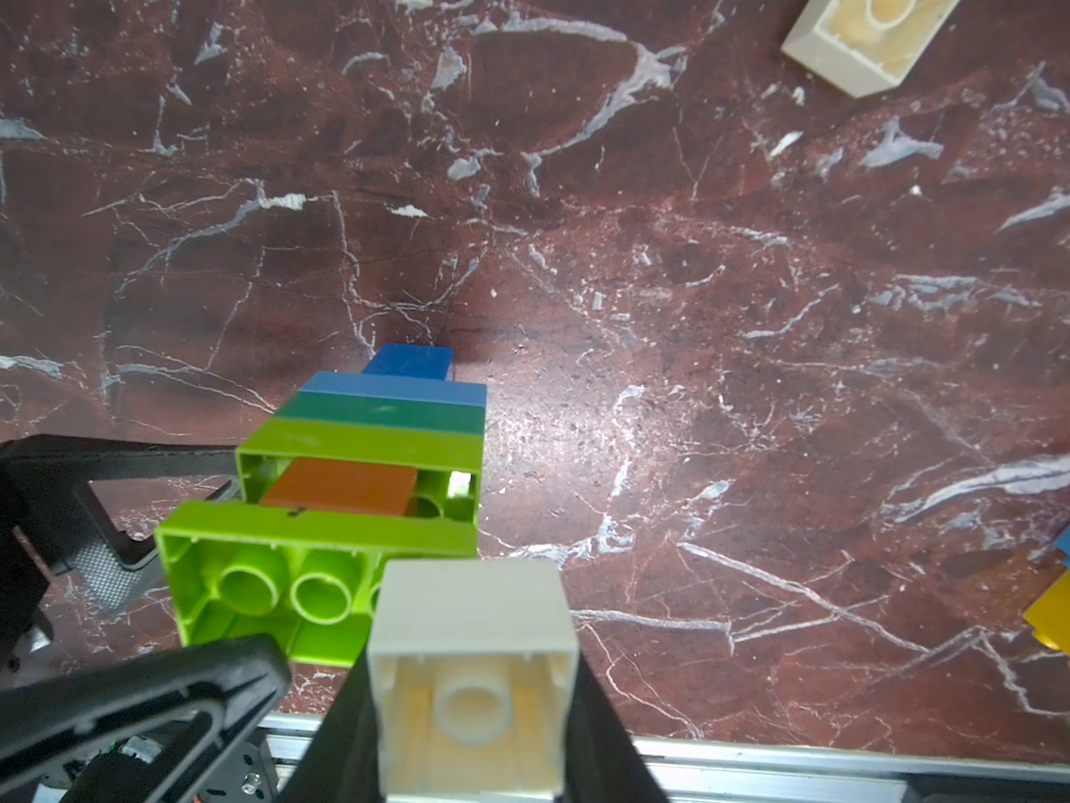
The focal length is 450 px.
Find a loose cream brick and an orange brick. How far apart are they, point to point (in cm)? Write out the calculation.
Loose cream brick: pixel (865, 41), depth ≈ 13.6 cm
Orange brick: pixel (340, 491), depth ≈ 10.4 cm
Difference across the image ≈ 19.2 cm
Depth difference = 13.6 - 10.4 = 3.2 cm
Distance = sqrt(difference across the image^2 + depth difference^2) = sqrt(19.2^2 + 3.2^2) = 19.5 cm
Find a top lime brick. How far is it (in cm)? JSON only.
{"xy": [282, 576], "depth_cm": 9.8}
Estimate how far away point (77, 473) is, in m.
0.155
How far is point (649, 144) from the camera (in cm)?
17.0
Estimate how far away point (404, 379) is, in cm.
16.4
